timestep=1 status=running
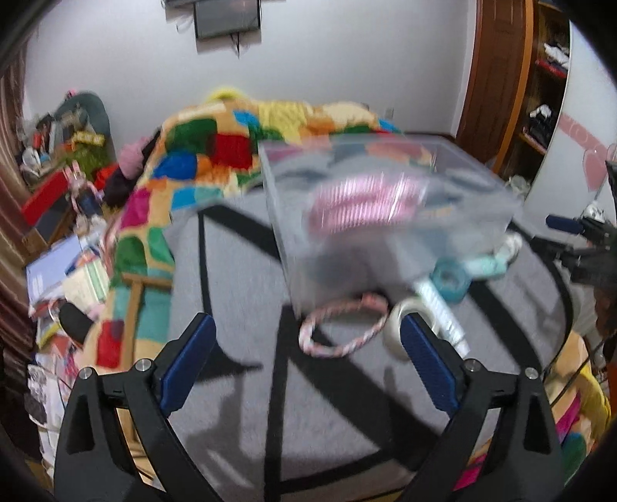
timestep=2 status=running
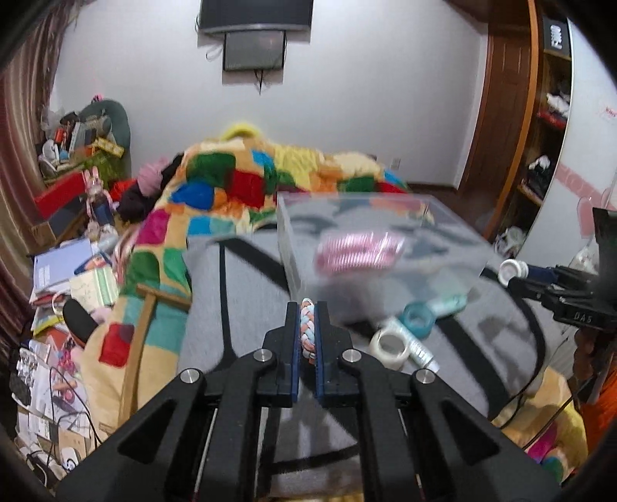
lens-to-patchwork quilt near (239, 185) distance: 27.2 inches
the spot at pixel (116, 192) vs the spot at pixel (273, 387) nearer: The spot at pixel (273, 387)
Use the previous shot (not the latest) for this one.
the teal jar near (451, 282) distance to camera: 7.2 inches
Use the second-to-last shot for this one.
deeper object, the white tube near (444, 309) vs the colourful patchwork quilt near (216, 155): The colourful patchwork quilt
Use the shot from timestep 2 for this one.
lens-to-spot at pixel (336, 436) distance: 5.6 inches
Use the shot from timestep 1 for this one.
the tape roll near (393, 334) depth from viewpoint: 5.7 inches
